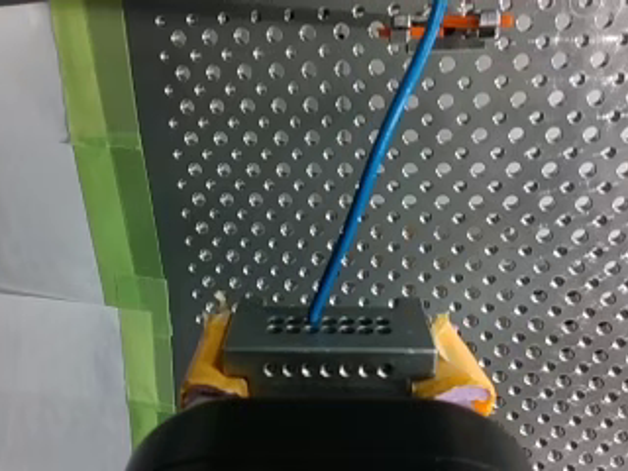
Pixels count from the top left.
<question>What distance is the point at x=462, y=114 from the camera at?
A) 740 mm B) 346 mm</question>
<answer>B) 346 mm</answer>
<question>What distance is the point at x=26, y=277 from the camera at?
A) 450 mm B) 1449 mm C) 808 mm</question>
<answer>A) 450 mm</answer>
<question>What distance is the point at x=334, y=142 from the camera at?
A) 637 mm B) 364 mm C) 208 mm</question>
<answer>B) 364 mm</answer>
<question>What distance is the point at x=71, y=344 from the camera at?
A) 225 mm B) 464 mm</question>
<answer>B) 464 mm</answer>
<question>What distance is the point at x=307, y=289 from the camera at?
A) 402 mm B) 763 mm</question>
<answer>A) 402 mm</answer>
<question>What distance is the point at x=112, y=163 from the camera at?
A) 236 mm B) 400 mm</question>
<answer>B) 400 mm</answer>
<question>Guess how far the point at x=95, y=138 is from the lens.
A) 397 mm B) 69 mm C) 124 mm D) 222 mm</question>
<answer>A) 397 mm</answer>
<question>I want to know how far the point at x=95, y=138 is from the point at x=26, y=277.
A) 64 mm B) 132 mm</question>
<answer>B) 132 mm</answer>
